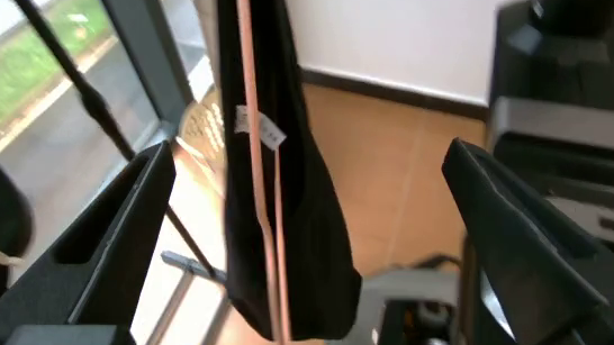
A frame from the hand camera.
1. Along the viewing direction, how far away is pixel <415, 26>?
It's about 1.324 metres away.
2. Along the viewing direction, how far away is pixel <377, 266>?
It's about 1.237 metres away.
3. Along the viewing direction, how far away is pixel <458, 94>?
It's about 1.495 metres away.
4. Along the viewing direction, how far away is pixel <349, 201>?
It's about 1.387 metres away.
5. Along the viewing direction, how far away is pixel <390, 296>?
It's about 0.923 metres away.
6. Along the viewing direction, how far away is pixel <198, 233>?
It's about 1.322 metres away.
